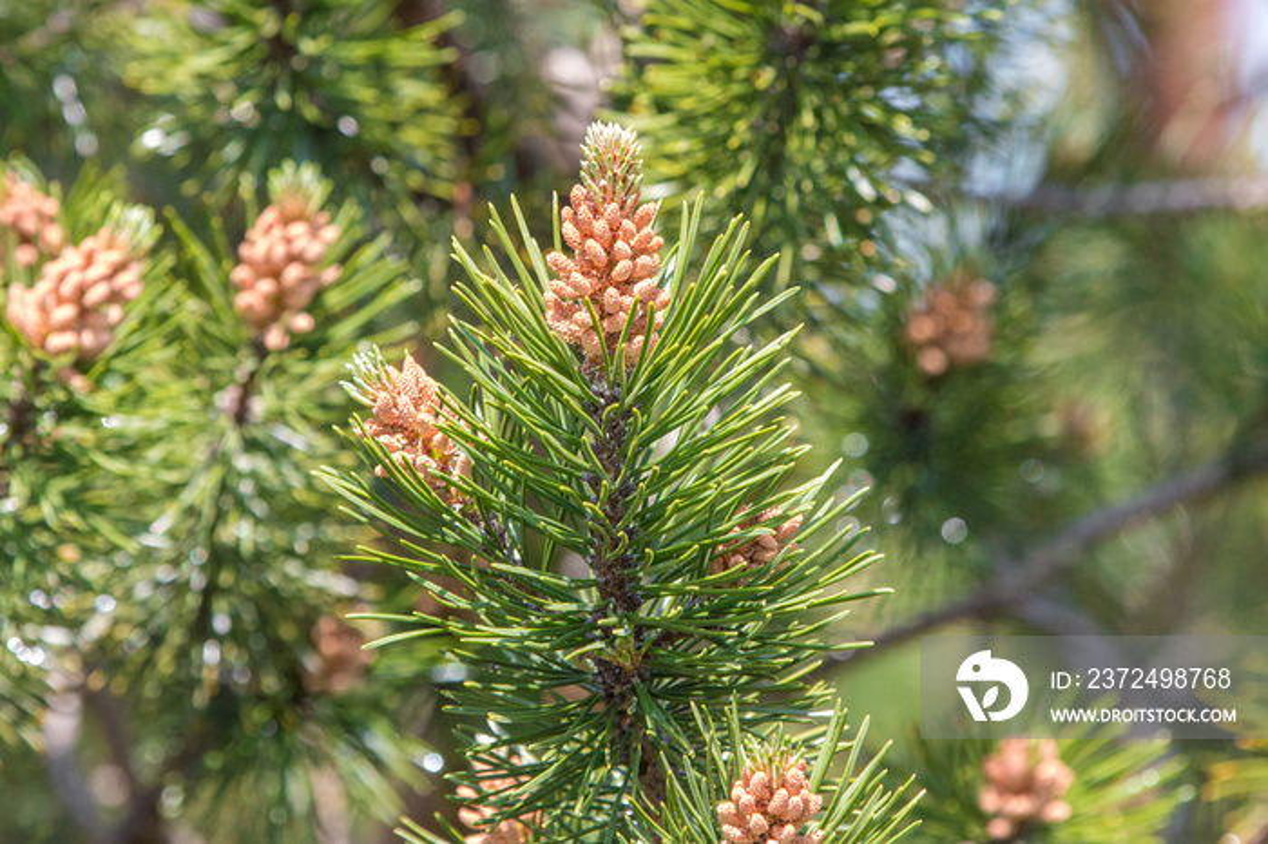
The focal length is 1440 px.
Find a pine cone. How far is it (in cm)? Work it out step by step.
Position in the image: (607, 252)
Edge pixels: (596, 364), (611, 125)
Span in the image = √((611 − 596)² + (364 − 125)²) = 239 px
True span ≈ 4.9 cm
Distance = focal length × true span / span in the image = 1440 × 4.9 / 239 = 29.5 cm
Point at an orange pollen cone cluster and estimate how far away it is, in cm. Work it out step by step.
Position in the image: (415, 428)
Edge pixels: (386, 368), (451, 502)
Span in the image = √((451 − 386)² + (502 − 368)²) = 149 px
True span ≈ 3.2 cm
Distance = focal length × true span / span in the image = 1440 × 3.2 / 149 = 30.9 cm
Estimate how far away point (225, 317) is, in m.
0.414
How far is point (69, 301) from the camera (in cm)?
40.0
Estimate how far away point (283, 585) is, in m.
0.447
